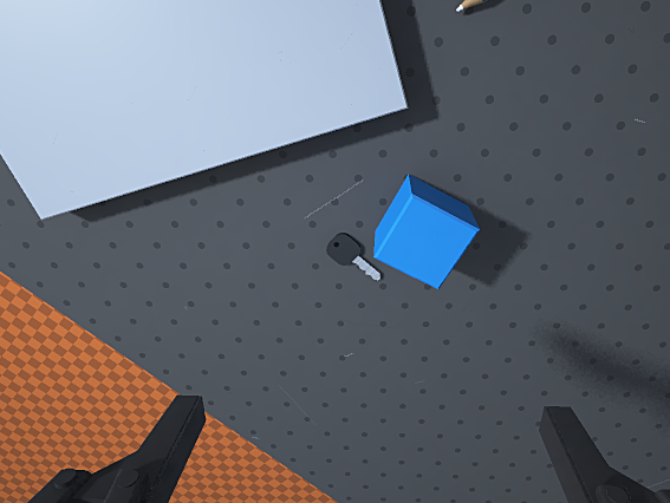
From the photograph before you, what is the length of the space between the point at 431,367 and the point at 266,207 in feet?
0.564

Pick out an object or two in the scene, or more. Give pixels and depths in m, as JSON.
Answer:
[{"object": "block", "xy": [424, 233], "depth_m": 0.251}, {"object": "key", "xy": [350, 254], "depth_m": 0.306}, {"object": "box", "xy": [160, 50], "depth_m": 0.248}]

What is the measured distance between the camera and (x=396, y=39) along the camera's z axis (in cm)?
25.1

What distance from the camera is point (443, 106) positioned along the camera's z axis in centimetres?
26.3

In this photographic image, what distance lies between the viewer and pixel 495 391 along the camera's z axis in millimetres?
345

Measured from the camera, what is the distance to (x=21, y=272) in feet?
1.126

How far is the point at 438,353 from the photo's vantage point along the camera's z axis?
13.22 inches

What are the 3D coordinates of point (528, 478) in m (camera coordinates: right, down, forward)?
(0.167, 0.195, 0.380)

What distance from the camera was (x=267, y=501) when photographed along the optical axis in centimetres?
159.5

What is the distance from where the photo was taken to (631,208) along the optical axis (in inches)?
10.83

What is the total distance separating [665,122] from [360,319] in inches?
8.98

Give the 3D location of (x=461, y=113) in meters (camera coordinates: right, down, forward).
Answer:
(0.075, -0.081, 0.264)

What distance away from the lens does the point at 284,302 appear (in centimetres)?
33.1

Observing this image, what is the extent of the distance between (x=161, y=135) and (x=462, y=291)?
21.5cm

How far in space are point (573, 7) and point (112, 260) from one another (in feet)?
1.080
